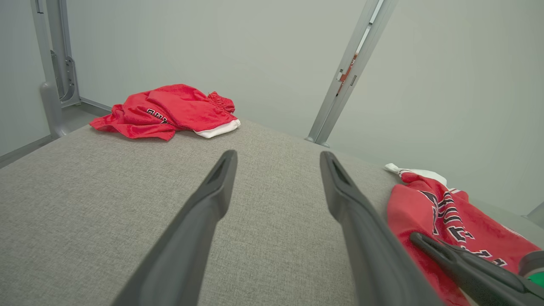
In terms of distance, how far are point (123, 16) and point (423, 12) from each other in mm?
937

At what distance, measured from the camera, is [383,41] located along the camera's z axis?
1.994 feet

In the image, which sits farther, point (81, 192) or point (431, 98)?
point (431, 98)

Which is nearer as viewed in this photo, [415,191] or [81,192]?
[81,192]

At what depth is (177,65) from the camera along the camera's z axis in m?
0.73

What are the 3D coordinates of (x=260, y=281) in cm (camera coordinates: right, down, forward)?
(-1.0, 12.4, 18.7)

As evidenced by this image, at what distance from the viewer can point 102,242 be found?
177 mm

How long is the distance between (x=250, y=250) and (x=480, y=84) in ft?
2.75

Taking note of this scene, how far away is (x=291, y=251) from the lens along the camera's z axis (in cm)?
21.8

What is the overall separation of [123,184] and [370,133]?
0.74 meters

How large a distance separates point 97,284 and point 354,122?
0.75 m

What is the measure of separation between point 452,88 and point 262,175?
0.71 meters

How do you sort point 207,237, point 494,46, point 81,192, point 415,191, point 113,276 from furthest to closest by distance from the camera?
point 494,46 > point 415,191 > point 81,192 > point 113,276 > point 207,237

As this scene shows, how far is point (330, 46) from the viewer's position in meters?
0.64

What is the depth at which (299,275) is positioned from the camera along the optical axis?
201 millimetres

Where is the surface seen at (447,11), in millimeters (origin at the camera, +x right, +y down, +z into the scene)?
(487, -375, 549)

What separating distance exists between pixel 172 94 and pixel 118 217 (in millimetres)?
248

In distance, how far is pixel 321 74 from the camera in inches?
26.73

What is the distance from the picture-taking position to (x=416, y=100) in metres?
0.67

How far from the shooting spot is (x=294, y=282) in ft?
0.64

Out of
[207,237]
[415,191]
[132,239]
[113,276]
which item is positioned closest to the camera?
[207,237]

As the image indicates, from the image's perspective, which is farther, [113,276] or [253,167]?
[253,167]

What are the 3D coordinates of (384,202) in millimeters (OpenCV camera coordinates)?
(185, 92, 336)
